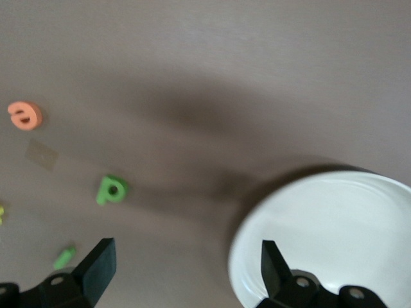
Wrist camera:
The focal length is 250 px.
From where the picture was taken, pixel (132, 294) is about 29.6 cm away.
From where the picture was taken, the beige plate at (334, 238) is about 25.2 cm away.
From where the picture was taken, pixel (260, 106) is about 21.9 cm away.
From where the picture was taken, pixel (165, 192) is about 25.1 cm away.
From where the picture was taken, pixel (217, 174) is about 24.1 cm away.
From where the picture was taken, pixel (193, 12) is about 19.9 cm away.
